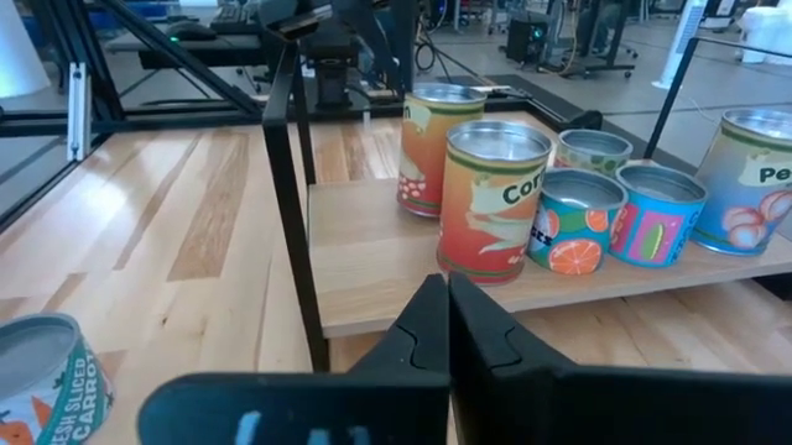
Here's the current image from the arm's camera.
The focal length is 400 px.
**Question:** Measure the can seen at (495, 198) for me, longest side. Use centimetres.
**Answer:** 11.6

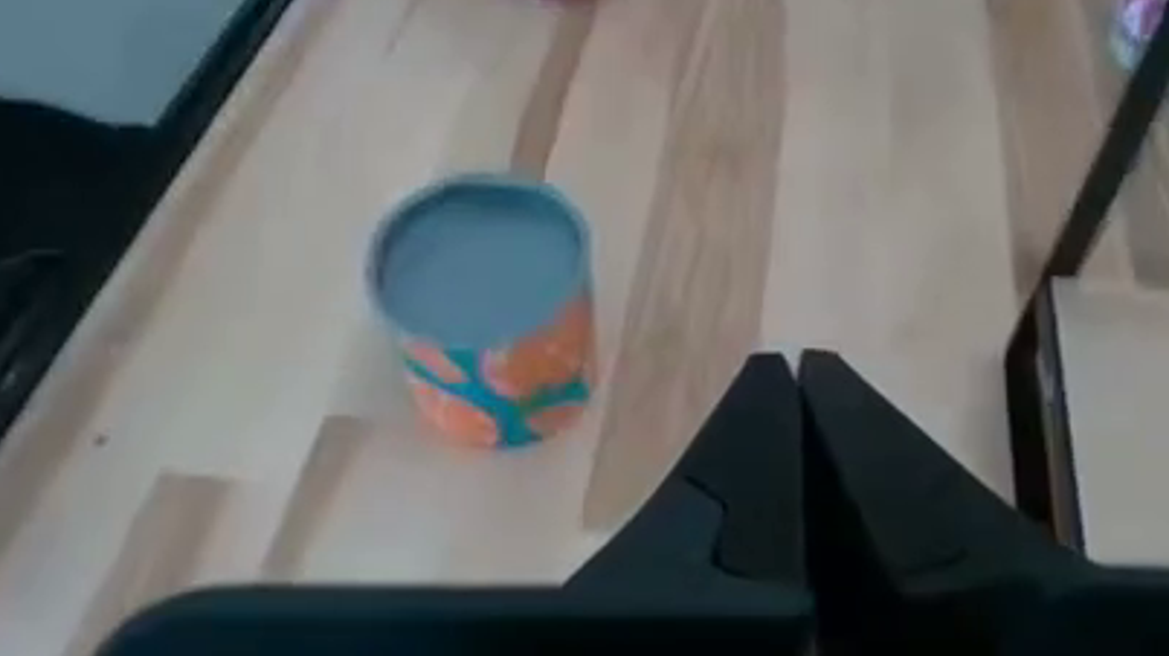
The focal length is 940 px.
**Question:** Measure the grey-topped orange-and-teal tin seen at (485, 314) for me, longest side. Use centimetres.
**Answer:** 8.2

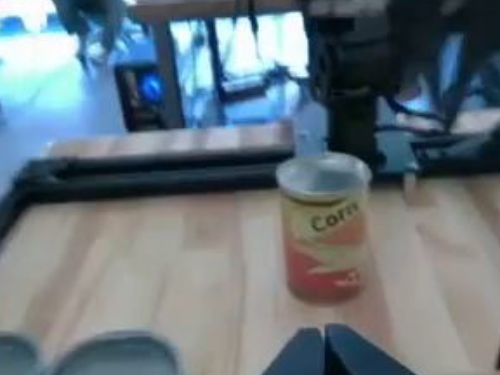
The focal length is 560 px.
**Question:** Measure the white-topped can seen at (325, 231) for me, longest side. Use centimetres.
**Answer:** 11.1

